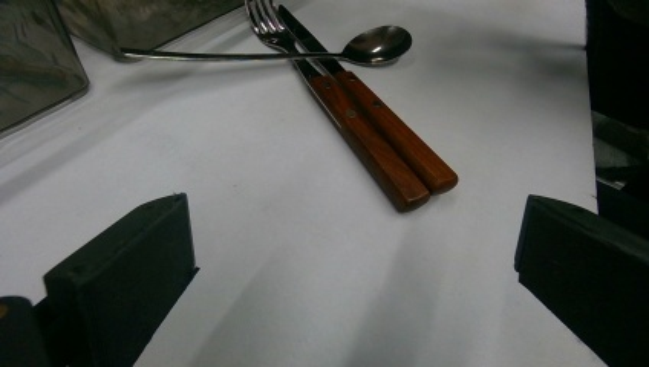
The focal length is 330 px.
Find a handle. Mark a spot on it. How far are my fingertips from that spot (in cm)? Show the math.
Where the fingertips would meet: pixel (352, 205), depth ~ 11.4 cm
Handle: pixel (404, 188), depth ~ 15.0 cm
Ahead = object depth - fingertip depth = 15.0 - 11.4 = 3.6 cm
Right of the fingertips ~ 2.7 cm
Down from the fingertips ~ -0.5 cm
Total distance = sqrt(ahead**2 + right**2 + down**2) = sqrt(3.6**2 + 2.7**2 + (-0.5)**2) = 4.5 cm
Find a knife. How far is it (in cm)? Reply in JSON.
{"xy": [430, 168], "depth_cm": 15.5}
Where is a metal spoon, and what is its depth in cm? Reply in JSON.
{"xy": [375, 49], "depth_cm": 22.7}
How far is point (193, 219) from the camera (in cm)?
13.6
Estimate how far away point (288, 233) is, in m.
0.14
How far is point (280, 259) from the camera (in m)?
0.13
